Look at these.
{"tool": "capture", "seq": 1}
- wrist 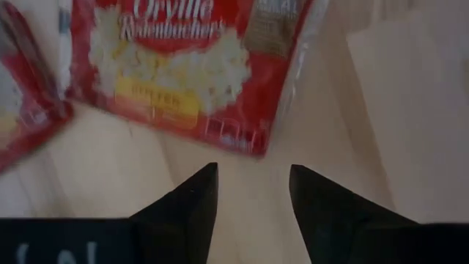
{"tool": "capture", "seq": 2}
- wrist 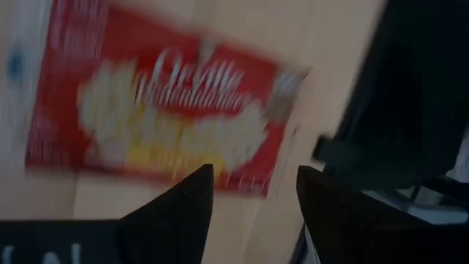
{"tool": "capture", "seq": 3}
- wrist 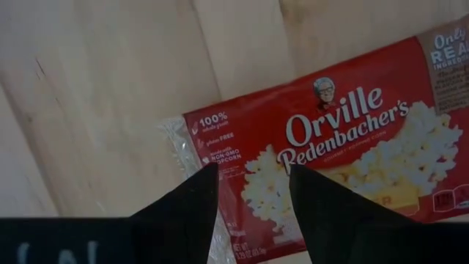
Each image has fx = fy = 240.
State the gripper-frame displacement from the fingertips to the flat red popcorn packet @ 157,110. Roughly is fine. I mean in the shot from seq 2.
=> left: 62 mm; up: 17 mm; forward: 56 mm
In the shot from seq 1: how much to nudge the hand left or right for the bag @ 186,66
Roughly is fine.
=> left: 42 mm
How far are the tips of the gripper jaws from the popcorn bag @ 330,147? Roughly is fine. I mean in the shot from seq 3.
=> ~58 mm
